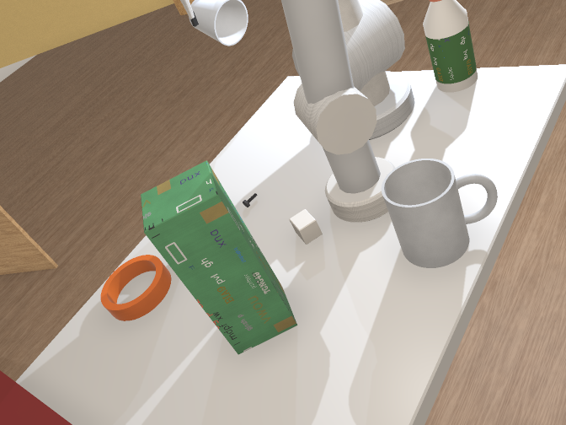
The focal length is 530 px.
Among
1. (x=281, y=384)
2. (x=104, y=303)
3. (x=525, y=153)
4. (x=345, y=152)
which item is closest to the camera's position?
(x=281, y=384)

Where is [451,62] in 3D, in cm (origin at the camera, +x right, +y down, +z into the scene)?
(24.0, -21.3, 76.2)

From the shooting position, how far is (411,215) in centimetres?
52.6

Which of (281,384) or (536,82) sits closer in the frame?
(281,384)

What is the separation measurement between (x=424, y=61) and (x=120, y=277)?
1.737m

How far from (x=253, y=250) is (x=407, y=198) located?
0.622 ft

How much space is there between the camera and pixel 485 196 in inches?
24.41

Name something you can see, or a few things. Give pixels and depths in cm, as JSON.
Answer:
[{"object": "mug", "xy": [436, 219], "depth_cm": 52.7}, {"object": "cup", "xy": [225, 21], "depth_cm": 107.3}, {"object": "block", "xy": [306, 226], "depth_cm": 65.9}]

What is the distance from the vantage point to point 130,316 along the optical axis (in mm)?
691

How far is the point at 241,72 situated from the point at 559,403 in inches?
85.56

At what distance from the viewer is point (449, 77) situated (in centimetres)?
77.9

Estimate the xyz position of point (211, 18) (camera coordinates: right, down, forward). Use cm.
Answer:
(-13.4, -36.3, 99.1)

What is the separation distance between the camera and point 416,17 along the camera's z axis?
2.432m

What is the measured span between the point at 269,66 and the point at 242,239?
2.299 m

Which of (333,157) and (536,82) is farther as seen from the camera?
(536,82)

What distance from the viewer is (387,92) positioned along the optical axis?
2.588 ft

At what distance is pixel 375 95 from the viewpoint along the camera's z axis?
0.773m

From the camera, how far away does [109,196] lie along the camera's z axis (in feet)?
7.618
